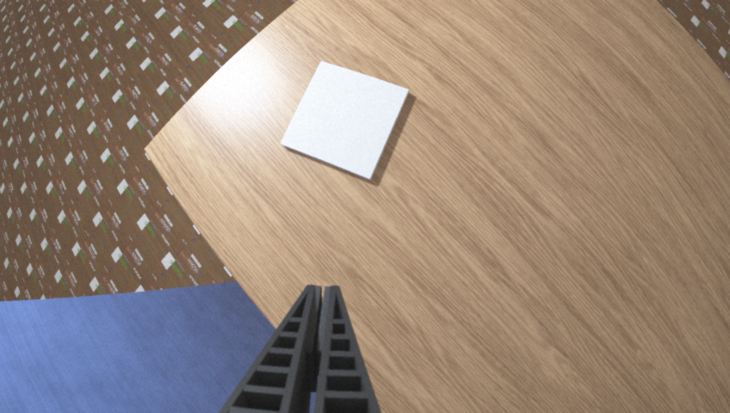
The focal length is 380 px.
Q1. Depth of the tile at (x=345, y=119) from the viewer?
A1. 36.1 cm.

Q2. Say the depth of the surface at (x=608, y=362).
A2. 30.4 cm.

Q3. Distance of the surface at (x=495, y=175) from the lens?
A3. 34.4 cm.

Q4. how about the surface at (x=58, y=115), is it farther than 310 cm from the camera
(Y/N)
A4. N.

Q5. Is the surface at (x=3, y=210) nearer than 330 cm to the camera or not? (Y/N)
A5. Y.

